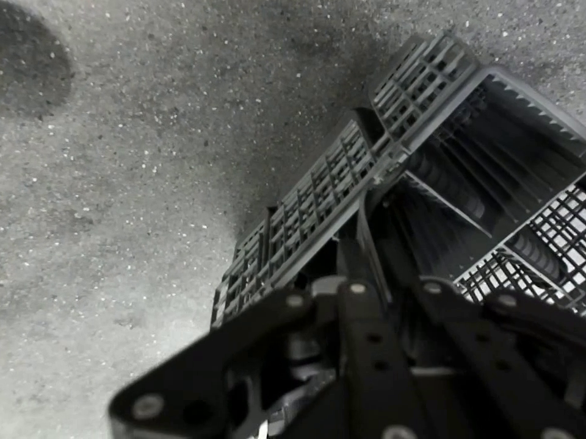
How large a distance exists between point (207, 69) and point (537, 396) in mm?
276

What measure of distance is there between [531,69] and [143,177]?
0.286 m

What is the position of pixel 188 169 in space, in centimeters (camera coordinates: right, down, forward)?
(-7.9, -3.8, 33.6)

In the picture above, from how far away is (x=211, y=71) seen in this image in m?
0.301

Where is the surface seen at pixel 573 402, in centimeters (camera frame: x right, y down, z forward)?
(6.4, 4.2, 10.3)

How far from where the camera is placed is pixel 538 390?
0.263ft

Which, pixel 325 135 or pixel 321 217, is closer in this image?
pixel 321 217

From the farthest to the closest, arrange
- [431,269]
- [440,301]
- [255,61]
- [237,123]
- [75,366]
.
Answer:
[75,366] → [237,123] → [255,61] → [431,269] → [440,301]

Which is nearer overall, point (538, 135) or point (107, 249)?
point (538, 135)

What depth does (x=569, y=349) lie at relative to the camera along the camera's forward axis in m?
0.104

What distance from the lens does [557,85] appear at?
31.5 centimetres

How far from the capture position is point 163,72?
30.0 centimetres

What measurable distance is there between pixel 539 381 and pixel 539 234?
0.259 metres

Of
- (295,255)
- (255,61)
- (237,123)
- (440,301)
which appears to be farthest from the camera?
(237,123)

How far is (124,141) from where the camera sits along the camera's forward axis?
0.322 m

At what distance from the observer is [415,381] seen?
0.086m

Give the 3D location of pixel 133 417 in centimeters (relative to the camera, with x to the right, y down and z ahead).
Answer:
(-2.9, 3.6, 8.0)

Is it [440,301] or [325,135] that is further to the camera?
[325,135]

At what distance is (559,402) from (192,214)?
1.009 feet

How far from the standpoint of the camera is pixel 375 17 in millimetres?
288

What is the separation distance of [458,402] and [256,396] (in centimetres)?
4.5

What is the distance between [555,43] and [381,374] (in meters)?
0.304

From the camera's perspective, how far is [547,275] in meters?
0.272
